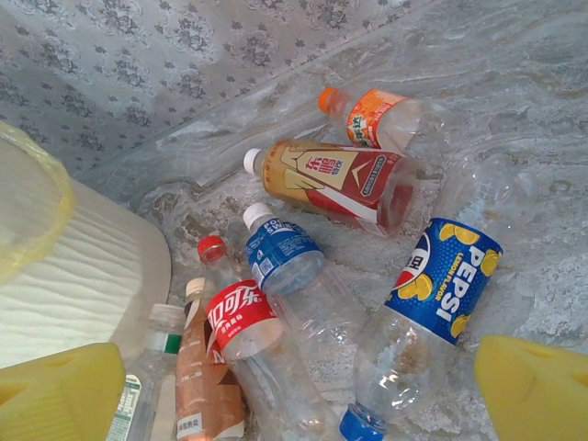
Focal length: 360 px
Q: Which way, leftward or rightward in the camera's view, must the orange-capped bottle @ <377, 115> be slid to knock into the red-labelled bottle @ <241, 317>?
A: Leftward.
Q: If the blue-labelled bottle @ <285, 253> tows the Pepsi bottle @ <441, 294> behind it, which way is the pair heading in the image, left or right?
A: Left.
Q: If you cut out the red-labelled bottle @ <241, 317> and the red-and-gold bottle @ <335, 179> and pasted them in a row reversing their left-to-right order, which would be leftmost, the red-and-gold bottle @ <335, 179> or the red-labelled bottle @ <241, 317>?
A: The red-and-gold bottle.
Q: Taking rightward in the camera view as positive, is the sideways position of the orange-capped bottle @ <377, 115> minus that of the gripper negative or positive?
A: Positive.
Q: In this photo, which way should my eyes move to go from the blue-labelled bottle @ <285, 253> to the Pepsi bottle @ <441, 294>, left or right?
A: Right.
